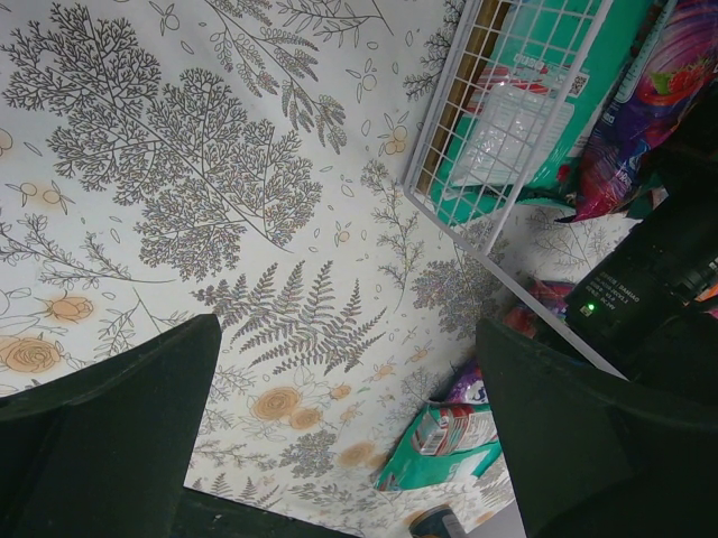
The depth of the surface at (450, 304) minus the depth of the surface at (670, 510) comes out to 30.6 cm.
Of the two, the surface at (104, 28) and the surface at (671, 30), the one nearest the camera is the surface at (104, 28).
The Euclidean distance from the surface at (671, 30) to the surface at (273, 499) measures 48.4 cm.
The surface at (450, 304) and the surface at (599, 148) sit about 16.1 cm from each other.
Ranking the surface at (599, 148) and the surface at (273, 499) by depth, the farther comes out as the surface at (273, 499).
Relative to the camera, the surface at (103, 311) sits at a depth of 24.8 cm.
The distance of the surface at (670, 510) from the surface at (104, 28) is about 22.6 cm.
